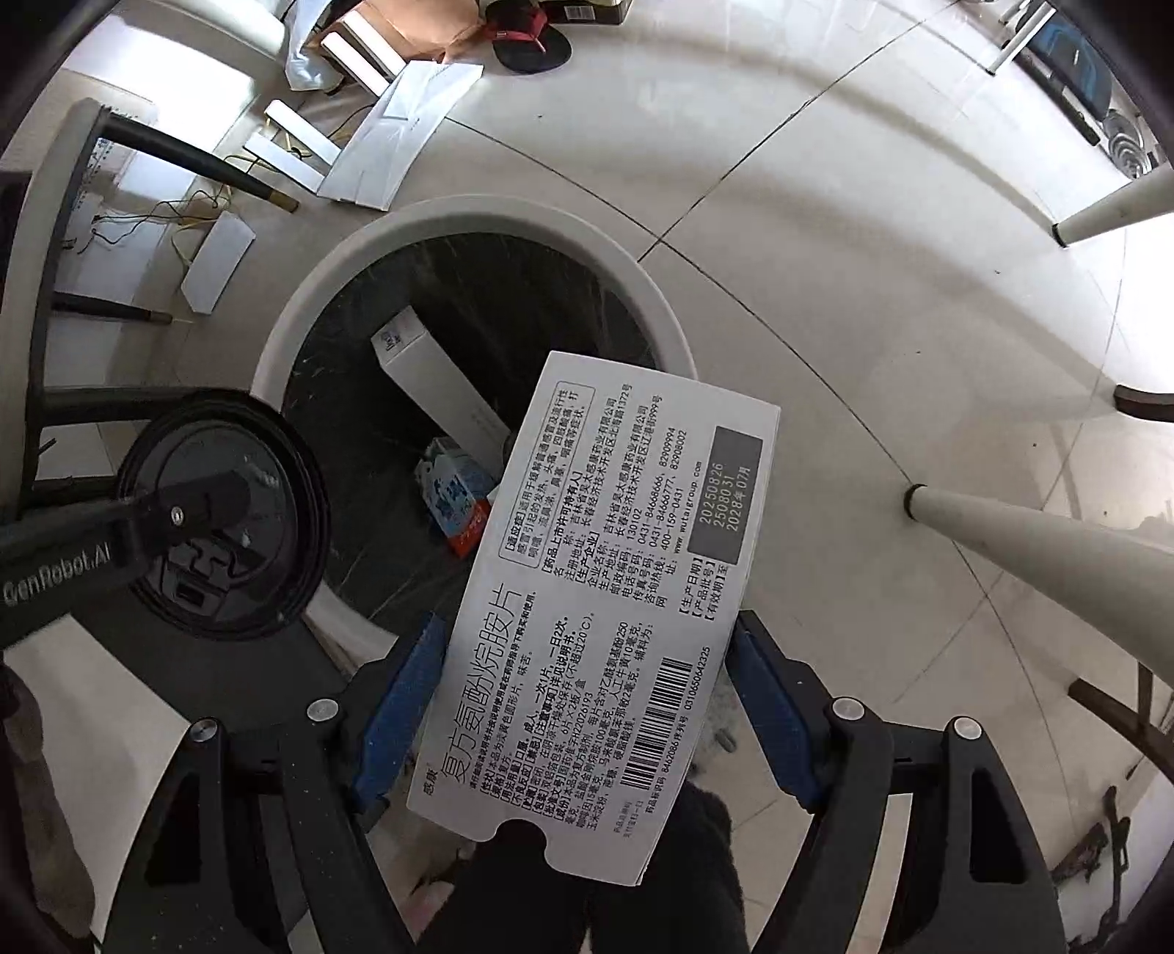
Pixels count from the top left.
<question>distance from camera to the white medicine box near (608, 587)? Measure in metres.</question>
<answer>approx. 0.107m</answer>
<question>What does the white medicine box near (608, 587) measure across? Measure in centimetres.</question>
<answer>approx. 6.7cm</answer>
